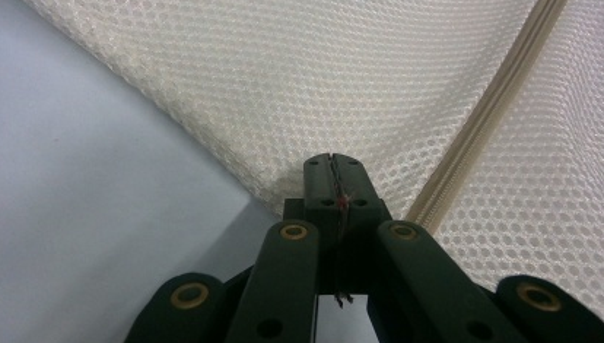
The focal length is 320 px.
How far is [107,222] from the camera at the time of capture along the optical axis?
91mm

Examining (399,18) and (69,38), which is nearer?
(69,38)

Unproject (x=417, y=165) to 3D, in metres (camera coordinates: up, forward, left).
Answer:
(0.002, 0.115, -0.042)

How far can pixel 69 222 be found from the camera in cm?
8.9

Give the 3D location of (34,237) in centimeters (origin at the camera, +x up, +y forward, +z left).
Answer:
(-1.8, 8.6, 7.4)

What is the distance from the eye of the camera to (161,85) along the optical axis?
0.103 metres

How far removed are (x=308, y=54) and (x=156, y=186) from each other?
0.244 feet

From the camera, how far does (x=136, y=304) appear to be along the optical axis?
87mm

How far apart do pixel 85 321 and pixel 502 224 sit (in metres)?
0.137

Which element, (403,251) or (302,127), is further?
(302,127)

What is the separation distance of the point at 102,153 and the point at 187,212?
32mm

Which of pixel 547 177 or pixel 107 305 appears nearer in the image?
pixel 107 305

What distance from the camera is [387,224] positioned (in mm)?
72

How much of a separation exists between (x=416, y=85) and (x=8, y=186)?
0.144m

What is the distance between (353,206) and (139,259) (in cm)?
6.4

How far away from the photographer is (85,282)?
0.280ft

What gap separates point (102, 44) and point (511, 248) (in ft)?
0.492

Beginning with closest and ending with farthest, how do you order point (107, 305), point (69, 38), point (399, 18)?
point (107, 305) → point (69, 38) → point (399, 18)

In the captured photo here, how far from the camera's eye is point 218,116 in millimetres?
106

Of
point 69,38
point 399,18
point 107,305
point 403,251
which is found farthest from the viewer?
point 399,18

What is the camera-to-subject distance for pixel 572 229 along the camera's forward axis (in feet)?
0.383

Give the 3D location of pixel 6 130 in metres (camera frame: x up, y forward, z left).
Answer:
(0.012, 0.093, 0.088)

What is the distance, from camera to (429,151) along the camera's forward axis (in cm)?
11.8
